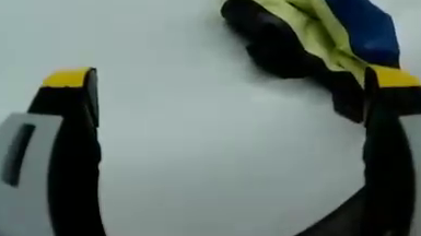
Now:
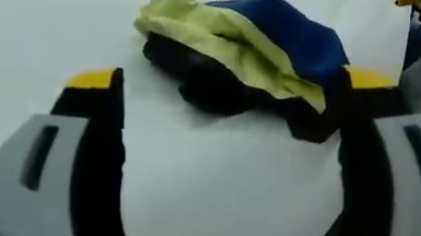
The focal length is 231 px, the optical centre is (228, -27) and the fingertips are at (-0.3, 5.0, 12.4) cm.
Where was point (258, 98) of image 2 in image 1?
[314, 67]
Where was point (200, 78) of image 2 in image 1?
[268, 39]
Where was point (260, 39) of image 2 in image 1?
[326, 14]
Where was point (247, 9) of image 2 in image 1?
out of view
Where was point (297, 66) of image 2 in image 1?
[354, 42]
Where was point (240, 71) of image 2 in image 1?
[303, 38]
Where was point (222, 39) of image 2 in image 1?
[294, 8]
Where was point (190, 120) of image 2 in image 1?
[250, 77]
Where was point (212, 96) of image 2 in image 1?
[274, 58]
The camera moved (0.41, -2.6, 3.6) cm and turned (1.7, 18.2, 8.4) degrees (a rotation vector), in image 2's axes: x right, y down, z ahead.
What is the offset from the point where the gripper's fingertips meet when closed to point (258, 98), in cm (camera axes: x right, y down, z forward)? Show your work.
In image 1: (314, 67)
Lens distortion: too large to triangulate
Depth by eye ≈ 20.7 cm
Right of the camera ≈ 3.1 cm
Down from the camera ≈ 12.6 cm
From the fingertips = (right, down, depth) − fingertips = (3.1, 12.6, 20.7) − (-0.3, 5.0, 12.4) = (3.4, 7.6, 8.3) cm
Would closing now pinch that exact spot? no
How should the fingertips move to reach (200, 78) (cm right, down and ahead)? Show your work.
In image 1: (268, 39)
Lens distortion: too large to triangulate
Depth by eye ≈ 20.3 cm
Right of the camera ≈ -2.6 cm
Down from the camera ≈ 9.9 cm
From the fingertips = (right, down, depth) − fingertips = (-2.6, 9.9, 20.3) − (-0.3, 5.0, 12.4) = (-2.3, 4.9, 7.9) cm
Would closing now pinch that exact spot? no
